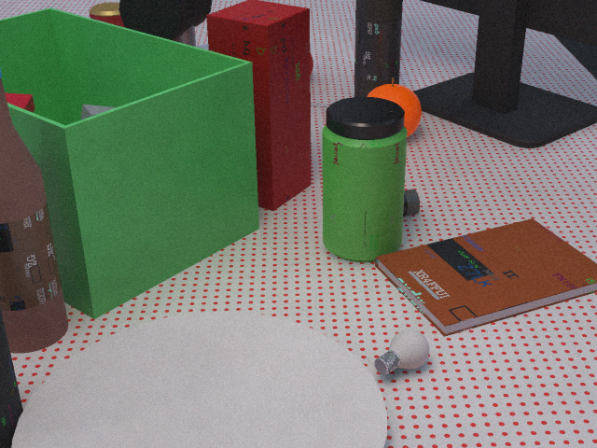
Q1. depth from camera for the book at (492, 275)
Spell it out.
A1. seventy-four centimetres

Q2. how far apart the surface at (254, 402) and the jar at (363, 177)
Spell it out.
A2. twenty-three centimetres

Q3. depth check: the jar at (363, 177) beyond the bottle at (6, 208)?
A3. yes

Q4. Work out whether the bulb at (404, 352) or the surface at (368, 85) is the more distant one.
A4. the surface at (368, 85)

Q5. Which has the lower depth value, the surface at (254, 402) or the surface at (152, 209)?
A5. the surface at (254, 402)

